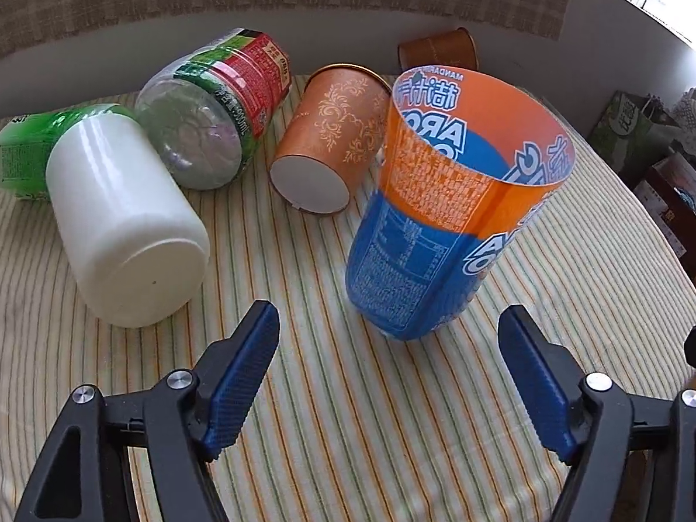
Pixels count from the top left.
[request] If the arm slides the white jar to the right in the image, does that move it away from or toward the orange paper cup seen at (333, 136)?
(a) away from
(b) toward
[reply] (b)
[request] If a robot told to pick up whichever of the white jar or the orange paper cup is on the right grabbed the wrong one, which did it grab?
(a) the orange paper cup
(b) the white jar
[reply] (b)
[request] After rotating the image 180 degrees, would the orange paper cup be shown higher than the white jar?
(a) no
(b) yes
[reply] (a)
